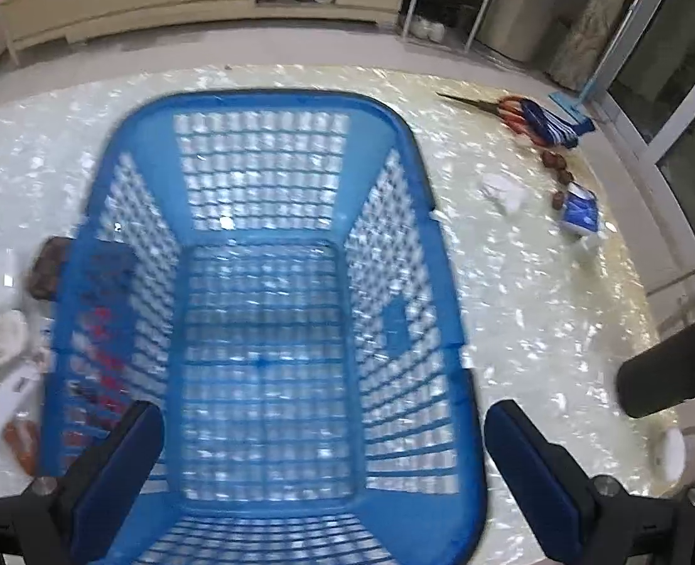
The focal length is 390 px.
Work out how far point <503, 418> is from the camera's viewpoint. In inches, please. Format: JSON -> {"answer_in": 3.7}
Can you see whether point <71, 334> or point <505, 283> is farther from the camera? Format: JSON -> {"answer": "point <505, 283>"}
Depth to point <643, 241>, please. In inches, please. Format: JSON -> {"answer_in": 46.4}
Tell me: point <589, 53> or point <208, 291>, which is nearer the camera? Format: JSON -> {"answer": "point <208, 291>"}
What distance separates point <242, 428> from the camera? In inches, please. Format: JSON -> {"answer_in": 9.8}
